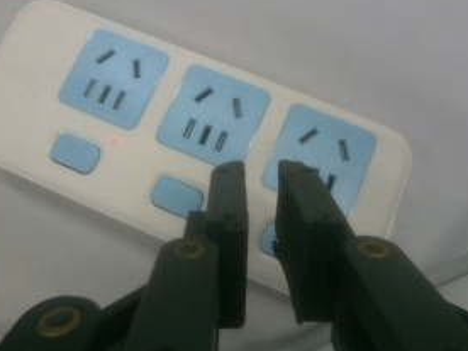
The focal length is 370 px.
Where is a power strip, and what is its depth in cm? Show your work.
Position in the image: (22, 107)
Opposite edges: (151, 232), (219, 62)
Size in pixels = √((219 − 151)² + (232 − 62)²) = 183 px
Physical size ≈ 6.8 cm
Distance = focal length × physical size / size in pixels = 370 × 6.8 / 183 = 13.7 cm
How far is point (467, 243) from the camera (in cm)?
15.5
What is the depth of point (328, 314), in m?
0.077
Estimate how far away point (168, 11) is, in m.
0.178
